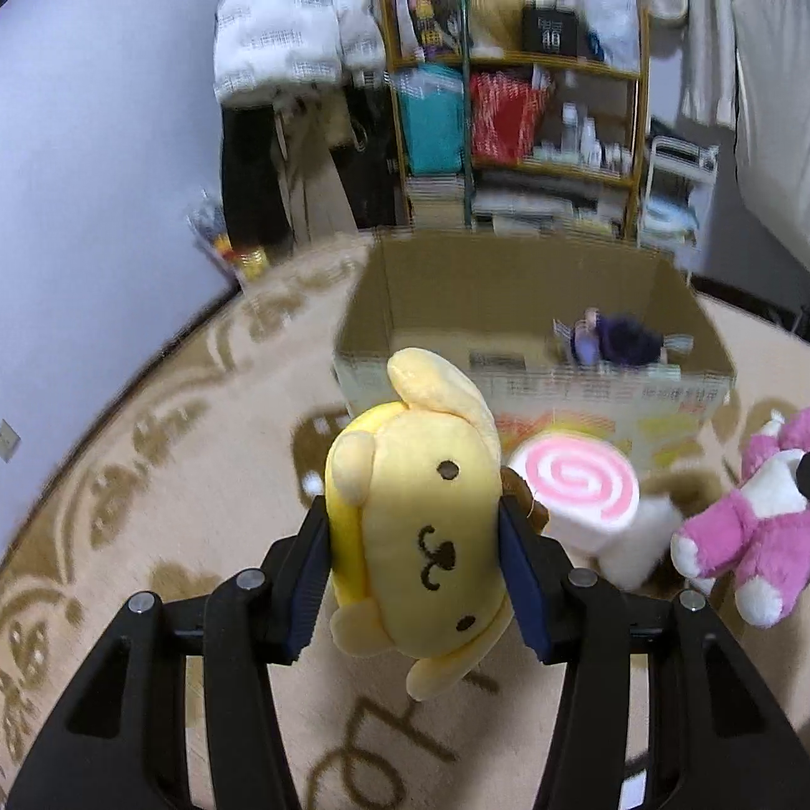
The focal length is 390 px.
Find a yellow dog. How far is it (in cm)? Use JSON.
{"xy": [412, 476], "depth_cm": 10.7}
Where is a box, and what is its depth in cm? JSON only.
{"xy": [478, 299], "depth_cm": 32.1}
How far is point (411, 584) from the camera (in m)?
0.10
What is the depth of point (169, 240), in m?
0.94
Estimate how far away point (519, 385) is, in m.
0.19
